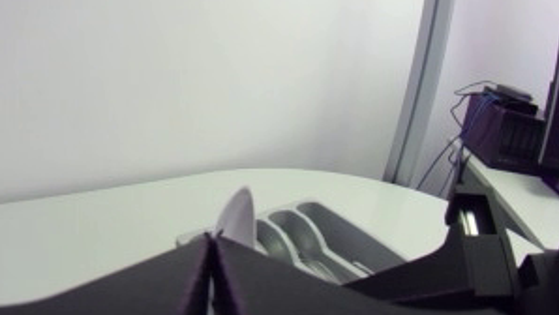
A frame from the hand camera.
[request] Find out if the surface at (278, 137) is farther than 170 cm from the camera
[reply] No.
[request] Find out if the surface at (376, 225) is farther than 50 cm from the camera
[reply] Yes.
[request] Find out if the surface at (194, 15) is farther than 40 cm from the camera
[reply] Yes.
[request] Find out if the surface at (496, 21) is farther than 80 cm from the camera
[reply] Yes.
[request] Find out if the surface at (479, 224) is farther than 23 cm from the camera
[reply] No.
